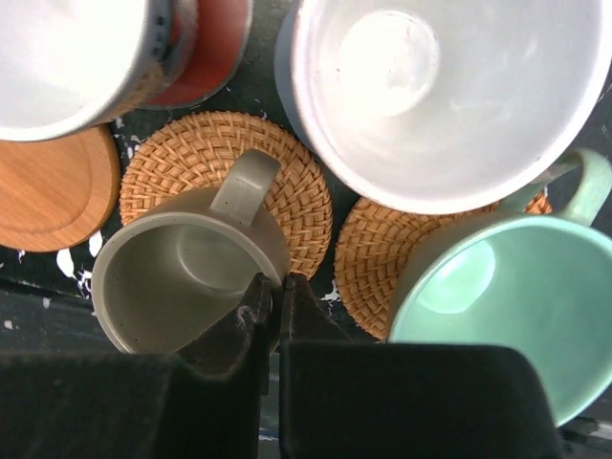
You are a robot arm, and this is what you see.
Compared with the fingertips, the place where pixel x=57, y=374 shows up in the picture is lower.
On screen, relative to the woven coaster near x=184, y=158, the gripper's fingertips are lower.
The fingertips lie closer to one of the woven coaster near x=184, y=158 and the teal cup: the woven coaster.
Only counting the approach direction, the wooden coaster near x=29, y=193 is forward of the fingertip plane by 6 centimetres.
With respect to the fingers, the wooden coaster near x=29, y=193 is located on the left.
